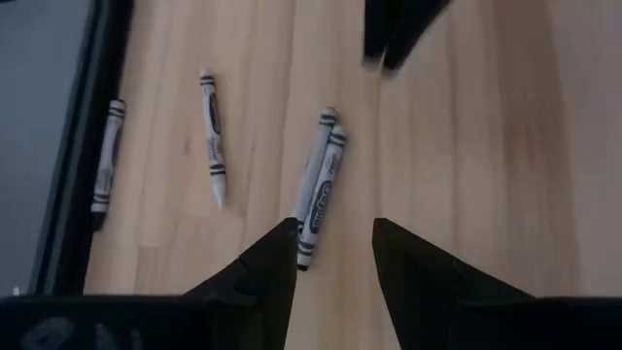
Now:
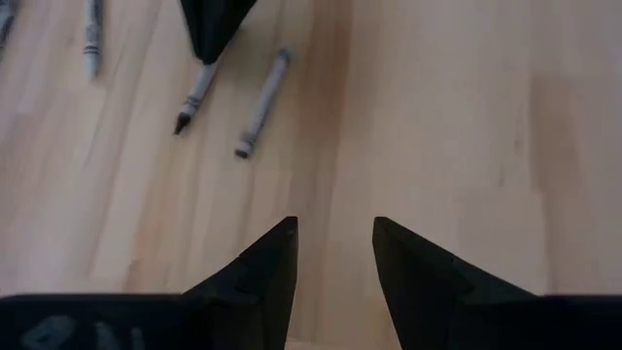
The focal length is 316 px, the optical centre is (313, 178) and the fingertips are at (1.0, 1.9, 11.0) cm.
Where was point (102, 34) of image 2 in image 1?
[224, 146]
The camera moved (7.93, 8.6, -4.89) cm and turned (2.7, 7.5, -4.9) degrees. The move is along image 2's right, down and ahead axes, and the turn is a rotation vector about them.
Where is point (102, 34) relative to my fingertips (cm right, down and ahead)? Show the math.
In image 1: (224, 146)
Lens distortion: small
With the camera's turn undone = (224, 146) rotated by (-2.7, -7.5, 4.9) degrees = (181, 150)
Disparity in y = 150 - 34 = 116 px
Pixels from centre = 150 - 178 = -28 px
Depth = (focal length × move down - pixels from centre × move ahead) / disparity = (316 × 8.6 - (-28) × (-4.89)) / 116 = (2717.6 - 136.92) / 116 = 2580.68 / 116 = 22.2 cm
Right of the camera ≈ -15.0 cm
Down from the camera ≈ -10.3 cm
From the fingertips = (right, down, depth) - fingertips = (-15.0, -10.3, 22.2) - (1.0, 1.9, 11.0) = (-16.0, -12.2, 11.2) cm
If I closed now, would that point be between the fingertips? no
